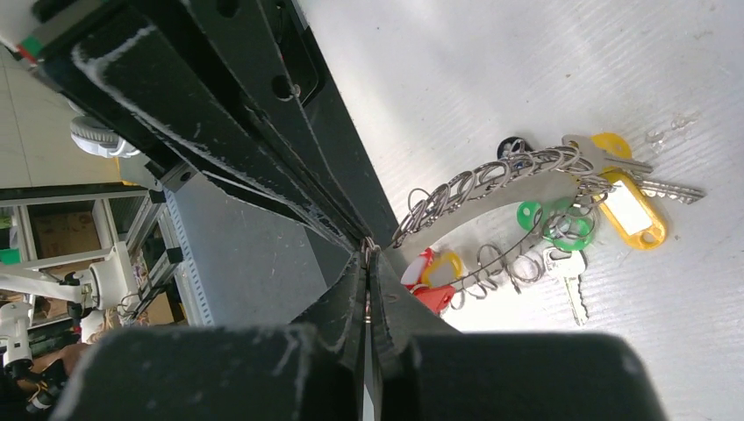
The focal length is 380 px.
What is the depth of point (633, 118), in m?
0.210
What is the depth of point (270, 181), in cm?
14.6
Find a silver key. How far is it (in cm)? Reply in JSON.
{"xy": [567, 267], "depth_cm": 24.2}
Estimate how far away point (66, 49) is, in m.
0.099
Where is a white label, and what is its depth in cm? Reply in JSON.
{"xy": [621, 202], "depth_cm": 20.6}
